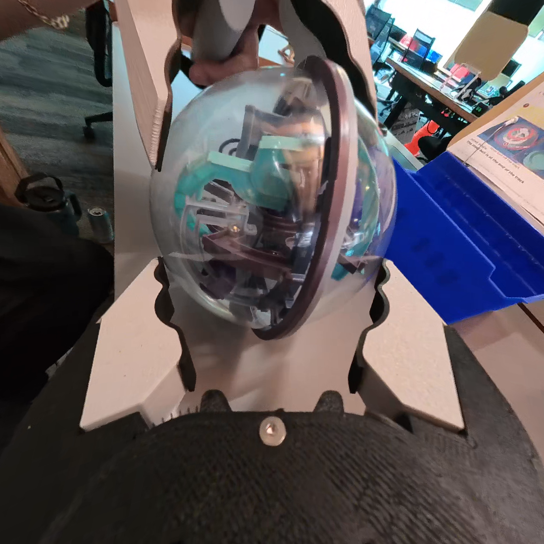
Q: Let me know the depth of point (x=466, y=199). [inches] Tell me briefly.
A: The camera is separated from point (x=466, y=199) by 15.1 inches.
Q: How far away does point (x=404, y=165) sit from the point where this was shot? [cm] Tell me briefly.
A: The distance between the lens and point (x=404, y=165) is 60.4 centimeters.
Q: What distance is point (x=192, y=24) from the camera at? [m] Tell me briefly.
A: The estimated depth of point (x=192, y=24) from the camera is 0.141 meters.
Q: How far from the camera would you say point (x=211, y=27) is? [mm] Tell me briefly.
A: From where the picture was taken, point (x=211, y=27) is about 136 millimeters away.
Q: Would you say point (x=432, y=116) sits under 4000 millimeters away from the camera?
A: Yes
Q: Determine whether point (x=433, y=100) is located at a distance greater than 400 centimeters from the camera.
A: No
